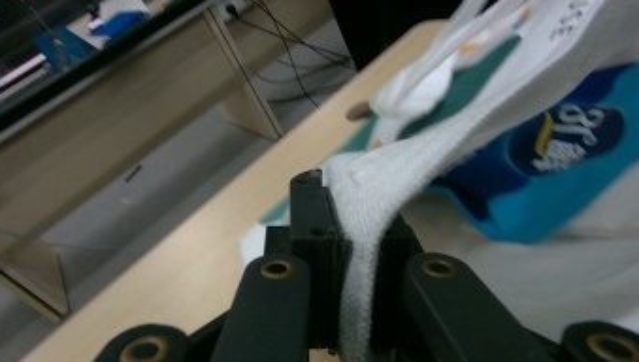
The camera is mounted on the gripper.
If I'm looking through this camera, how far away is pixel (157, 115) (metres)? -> 1.60 m.
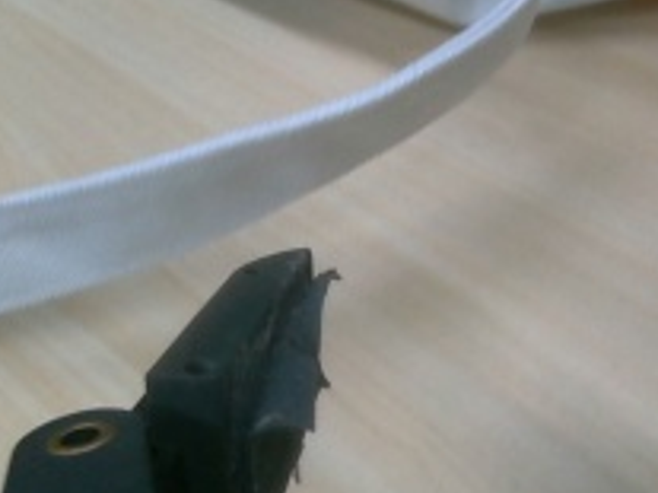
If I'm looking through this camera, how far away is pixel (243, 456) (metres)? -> 0.07 m.
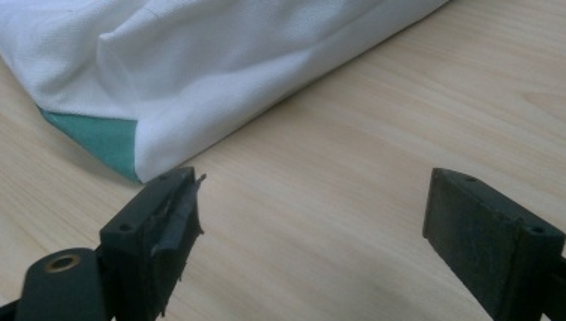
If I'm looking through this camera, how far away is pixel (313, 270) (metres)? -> 0.13 m.
